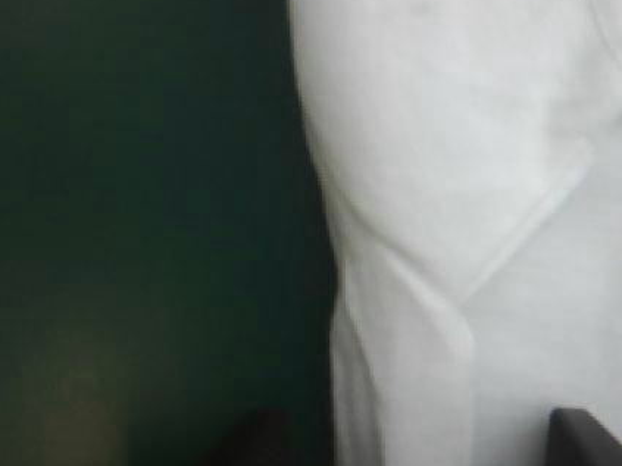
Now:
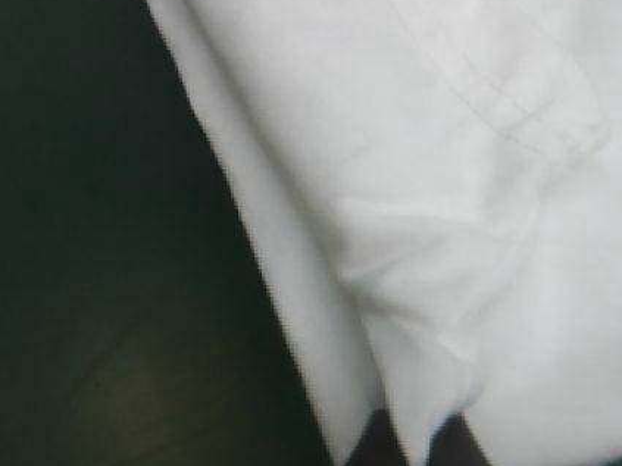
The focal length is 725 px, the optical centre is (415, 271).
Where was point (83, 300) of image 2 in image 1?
out of view
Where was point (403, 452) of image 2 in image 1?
on the gripper
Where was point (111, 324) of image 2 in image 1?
out of view
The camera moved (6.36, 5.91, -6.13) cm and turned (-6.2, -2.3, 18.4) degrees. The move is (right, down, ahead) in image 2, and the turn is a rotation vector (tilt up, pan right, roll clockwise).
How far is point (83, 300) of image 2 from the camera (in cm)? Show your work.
In image 1: out of view, so can't triangulate
Estimated depth ≈ 19.1 cm
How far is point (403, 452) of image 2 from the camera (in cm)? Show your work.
In image 1: it moves with the camera, so can't triangulate
Estimated depth ≈ 10.1 cm
